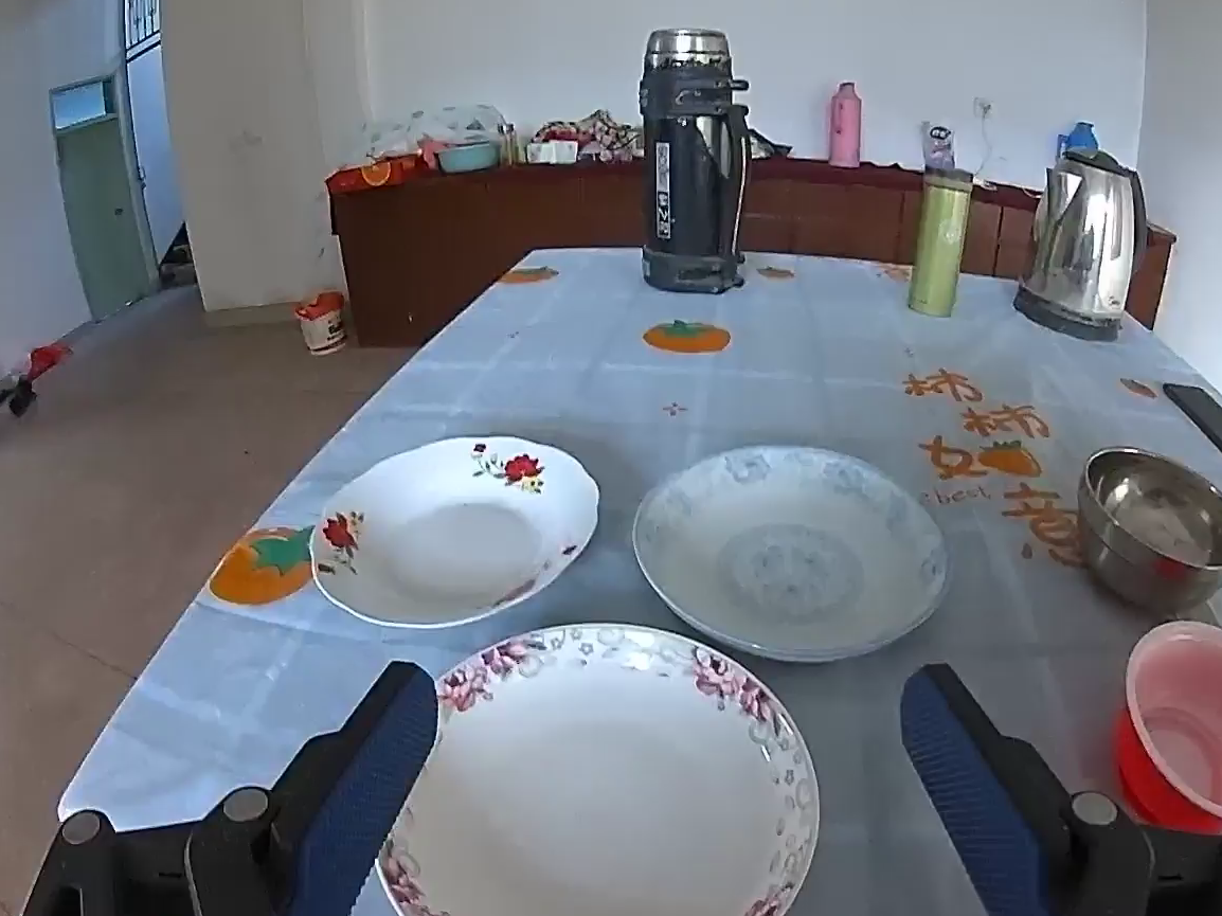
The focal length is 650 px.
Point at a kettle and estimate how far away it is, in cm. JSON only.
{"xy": [1091, 218], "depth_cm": 64.7}
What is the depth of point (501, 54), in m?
2.363
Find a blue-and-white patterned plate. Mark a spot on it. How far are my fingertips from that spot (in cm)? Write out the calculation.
Where the fingertips would meet: at (664, 661), depth ~ 13.1 cm
Blue-and-white patterned plate: at (791, 553), depth ~ 37.5 cm
Forward = object depth - fingertip depth = 37.5 - 13.1 = 24.4 cm
Right of the fingertips ~ 7.4 cm
Down from the fingertips ~ 0.1 cm
Total distance = sqrt(forward**2 + right**2 + down**2) = sqrt(24.4**2 + 7.4**2 + 0.1**2) = 25.5 cm
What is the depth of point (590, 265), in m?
0.899
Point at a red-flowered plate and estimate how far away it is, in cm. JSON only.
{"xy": [444, 533], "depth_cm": 39.6}
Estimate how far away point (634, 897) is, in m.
0.212
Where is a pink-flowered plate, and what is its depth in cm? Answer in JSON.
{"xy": [608, 820], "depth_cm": 24.1}
